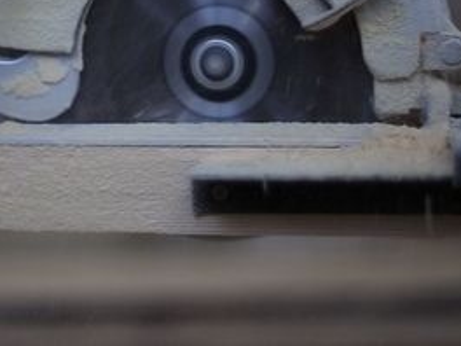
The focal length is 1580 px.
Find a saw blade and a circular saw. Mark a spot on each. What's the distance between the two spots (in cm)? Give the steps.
Saw blade: pixel (212, 42), depth: about 77.4 cm
Circular saw: pixel (252, 46), depth: about 77.3 cm
Gap in the image plane: about 2.0 cm
Depth gap = 77.4 - 77.3 = 0.1 cm
Total distance = sqrt(gap in the image plane^2 + depth gap^2) = sqrt(2.0^2 + 0.1^2) = 2.0 cm
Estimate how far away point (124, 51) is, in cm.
78.5
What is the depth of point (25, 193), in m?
0.726
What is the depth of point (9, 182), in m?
0.727
